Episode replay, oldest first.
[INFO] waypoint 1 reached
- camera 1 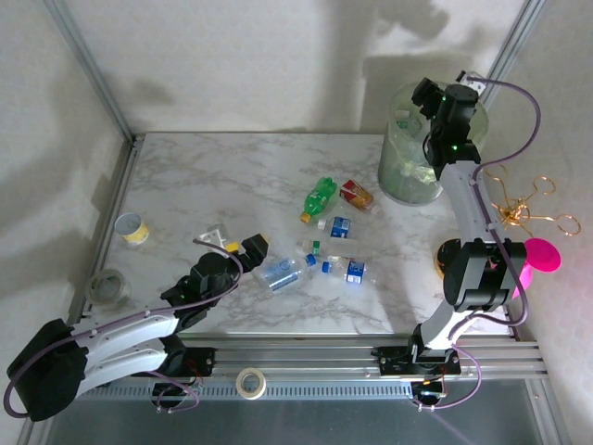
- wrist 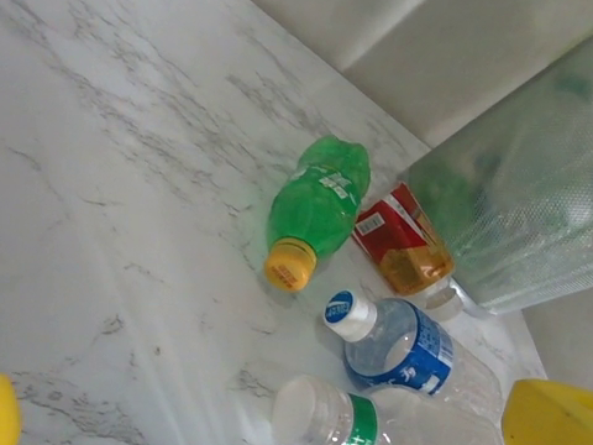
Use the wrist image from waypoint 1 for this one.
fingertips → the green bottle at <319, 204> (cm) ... 24.6
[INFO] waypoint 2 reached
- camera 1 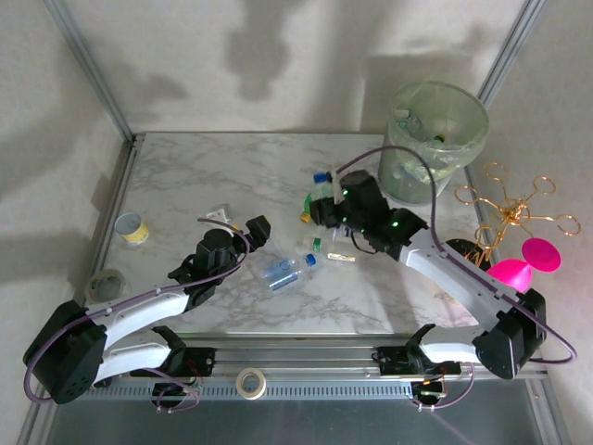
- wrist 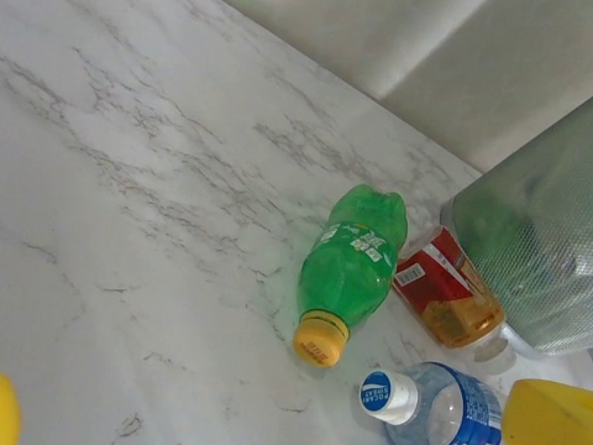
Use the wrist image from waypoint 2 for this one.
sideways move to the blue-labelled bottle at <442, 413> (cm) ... right by 11.1
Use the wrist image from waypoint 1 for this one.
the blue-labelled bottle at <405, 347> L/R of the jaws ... right
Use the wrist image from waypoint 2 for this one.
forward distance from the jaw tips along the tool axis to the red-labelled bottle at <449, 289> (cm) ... 25.8
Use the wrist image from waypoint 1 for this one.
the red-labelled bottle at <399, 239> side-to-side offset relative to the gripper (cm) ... right by 11.9
